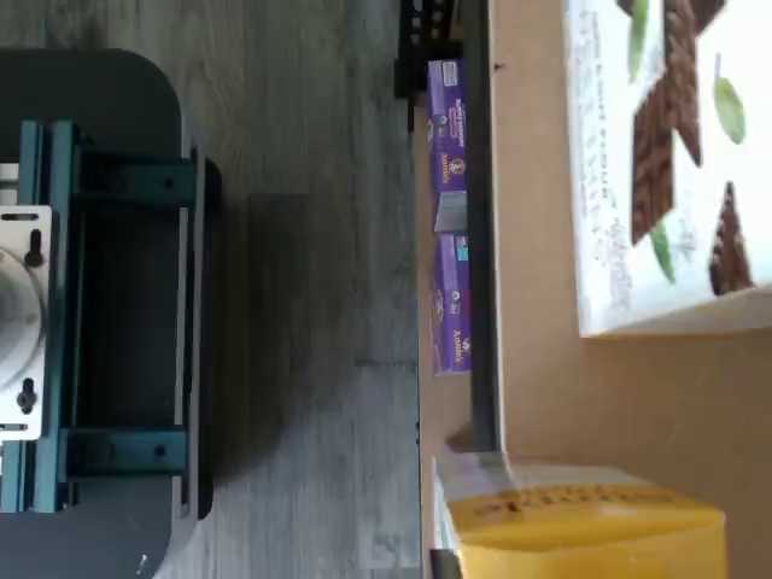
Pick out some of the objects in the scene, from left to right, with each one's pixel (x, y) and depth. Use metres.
- purple box: [446, 111], 0.747 m
- purple box: [450, 278], 0.726 m
- white food box: [670, 101], 0.172 m

